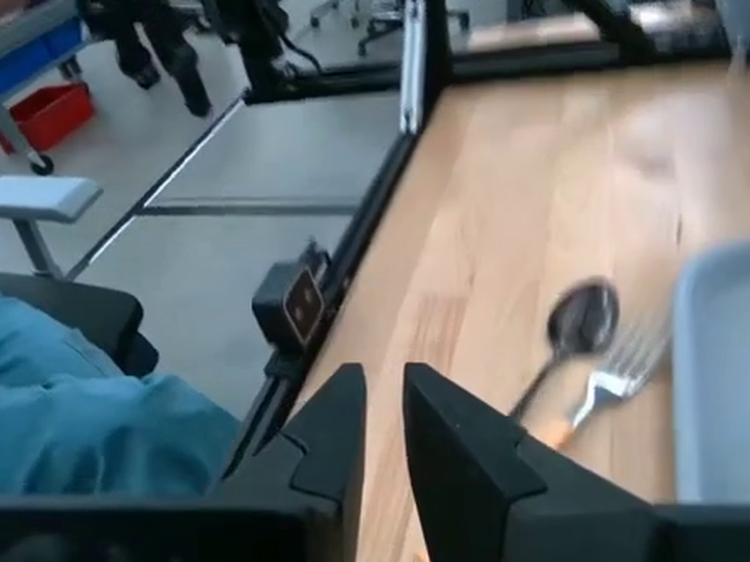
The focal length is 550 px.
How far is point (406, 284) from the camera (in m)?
0.418
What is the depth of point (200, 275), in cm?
182.2
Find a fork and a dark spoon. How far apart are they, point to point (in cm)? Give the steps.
Fork: at (621, 376), depth ≈ 31.4 cm
Dark spoon: at (584, 317), depth ≈ 33.9 cm
Difference in the image plane ≈ 3.5 cm
Depth difference = 33.9 - 31.4 = 2.5 cm
Total distance = sqrt(difference in the image plane^2 + depth difference^2) = sqrt(3.5^2 + 2.5^2) = 4.3 cm
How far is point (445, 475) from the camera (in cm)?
8.2
